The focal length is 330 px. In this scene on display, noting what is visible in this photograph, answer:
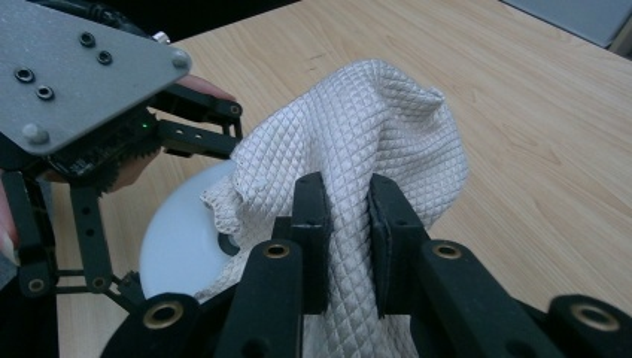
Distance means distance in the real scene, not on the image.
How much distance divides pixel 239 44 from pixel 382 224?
0.430 metres

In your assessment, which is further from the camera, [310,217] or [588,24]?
[588,24]

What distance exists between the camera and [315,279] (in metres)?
0.077

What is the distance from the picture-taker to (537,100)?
0.331 meters

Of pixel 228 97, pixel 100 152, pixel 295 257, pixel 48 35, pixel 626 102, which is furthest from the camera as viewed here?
pixel 626 102

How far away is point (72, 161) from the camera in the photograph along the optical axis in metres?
0.136

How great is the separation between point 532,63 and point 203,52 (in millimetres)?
408

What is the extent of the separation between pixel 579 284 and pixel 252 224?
0.762ft

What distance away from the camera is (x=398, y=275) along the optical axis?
0.247 feet

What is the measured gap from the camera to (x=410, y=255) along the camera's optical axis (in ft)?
0.244

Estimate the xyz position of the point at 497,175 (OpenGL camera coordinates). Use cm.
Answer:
(15.7, 0.3, -27.9)

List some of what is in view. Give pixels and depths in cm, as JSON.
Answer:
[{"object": "cloth", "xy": [373, 126], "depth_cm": 9.9}]

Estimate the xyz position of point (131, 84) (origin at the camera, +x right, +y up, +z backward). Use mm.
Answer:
(-71, 37, -125)

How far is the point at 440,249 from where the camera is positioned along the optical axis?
70 millimetres

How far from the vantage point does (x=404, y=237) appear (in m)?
0.073

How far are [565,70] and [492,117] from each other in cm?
12.1

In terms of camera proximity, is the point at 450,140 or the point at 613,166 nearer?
the point at 450,140

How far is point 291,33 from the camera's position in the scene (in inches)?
17.63
